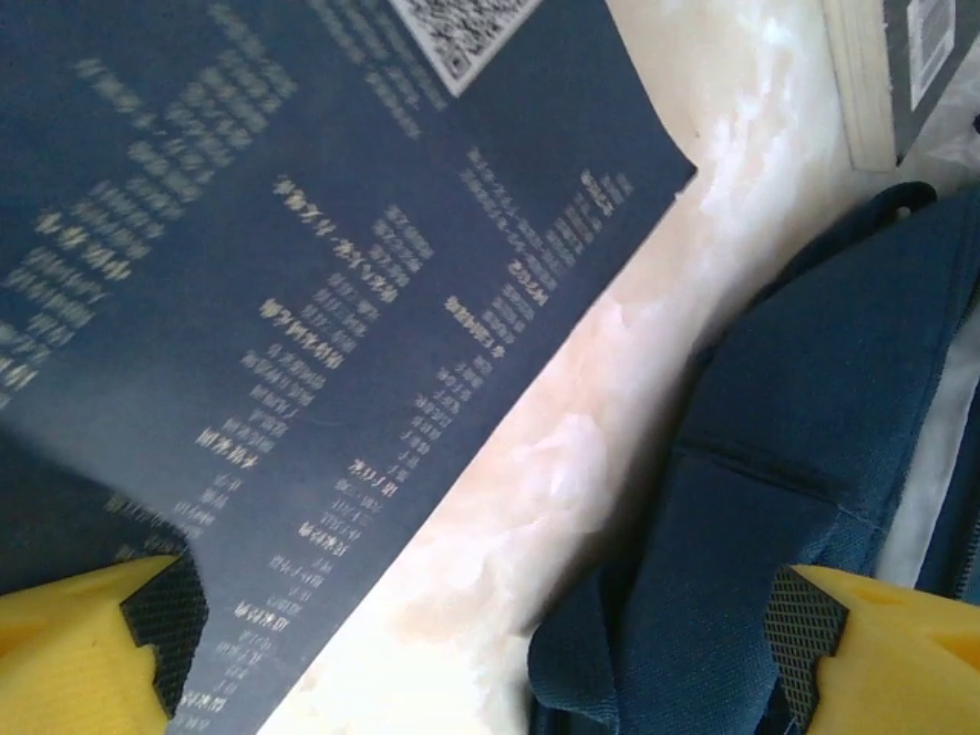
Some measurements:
<question>Gripper-to-dark blue book @ x=230, y=307 alignment offset, please.</question>
<answer>Left: 36 mm, up: 43 mm.</answer>
<question>What's the forward offset of the dark blue book @ x=230, y=307 from the fingertips along the tool axis?</question>
<answer>11 mm.</answer>
